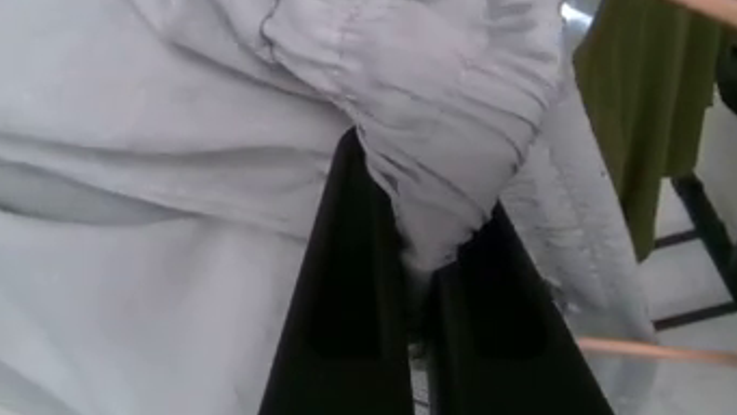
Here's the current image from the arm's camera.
What's the camera depth reading for pixel [662, 271] (m)? -> 1.29
distance from pixel [662, 271] to pixel [658, 279] (m)? -> 0.02
Work out how far pixel [658, 279] is from the camera's viewpoint. (in m) -> 1.28
